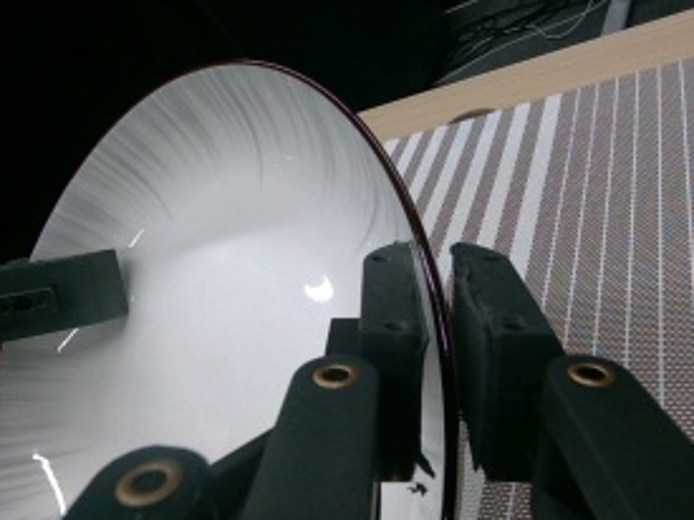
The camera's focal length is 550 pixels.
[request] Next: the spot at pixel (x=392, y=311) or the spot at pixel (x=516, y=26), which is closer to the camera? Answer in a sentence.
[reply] Pretty sure it's the spot at pixel (x=392, y=311).
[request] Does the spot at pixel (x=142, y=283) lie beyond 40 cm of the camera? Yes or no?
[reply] No
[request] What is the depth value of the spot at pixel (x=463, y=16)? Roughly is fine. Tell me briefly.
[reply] 218 cm, roughly.
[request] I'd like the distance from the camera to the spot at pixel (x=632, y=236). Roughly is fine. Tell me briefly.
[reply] Roughly 26 cm.
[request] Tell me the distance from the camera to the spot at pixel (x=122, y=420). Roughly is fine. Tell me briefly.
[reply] 19 cm, roughly.
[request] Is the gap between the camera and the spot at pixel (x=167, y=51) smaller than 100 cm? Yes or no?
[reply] No
